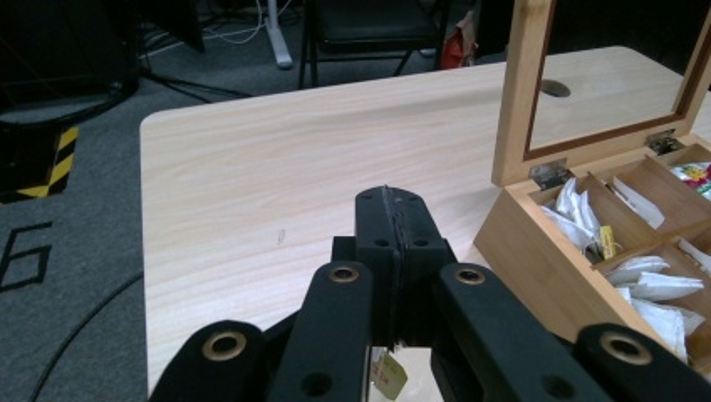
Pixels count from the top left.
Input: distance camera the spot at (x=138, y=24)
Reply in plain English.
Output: 185.5 cm, roughly.
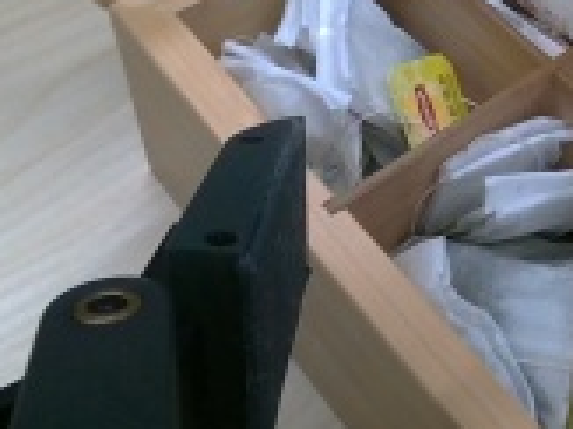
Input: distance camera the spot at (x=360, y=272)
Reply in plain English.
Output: 15.8 cm, roughly.
